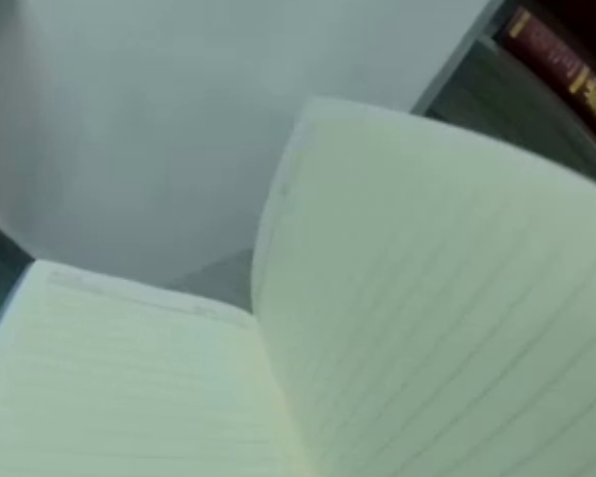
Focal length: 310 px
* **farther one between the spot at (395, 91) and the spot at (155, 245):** The spot at (155, 245).
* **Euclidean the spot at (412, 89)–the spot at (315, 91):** 134 mm.
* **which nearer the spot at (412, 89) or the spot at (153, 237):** The spot at (412, 89).
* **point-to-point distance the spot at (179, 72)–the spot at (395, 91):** 334 mm.
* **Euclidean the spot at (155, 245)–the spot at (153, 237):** 16 mm.
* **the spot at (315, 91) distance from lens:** 471 mm.
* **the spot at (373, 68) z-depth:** 452 mm.
